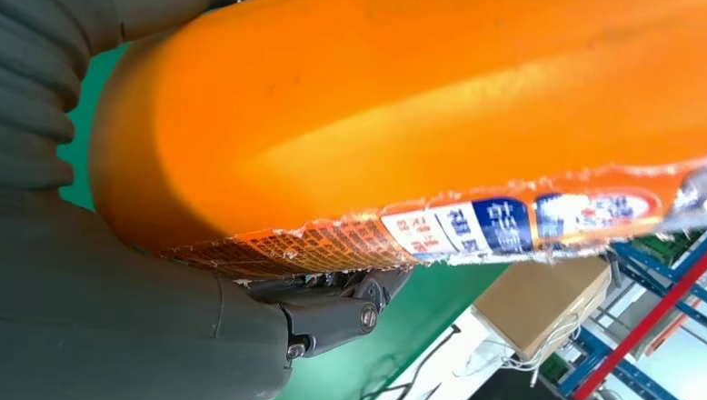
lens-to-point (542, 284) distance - 0.700 m.
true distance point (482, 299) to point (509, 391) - 1.279 m.
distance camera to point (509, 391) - 1.727 m.
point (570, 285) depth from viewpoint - 0.683 m.
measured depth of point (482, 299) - 0.731 m.
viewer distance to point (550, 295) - 0.690 m.
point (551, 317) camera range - 0.678 m.
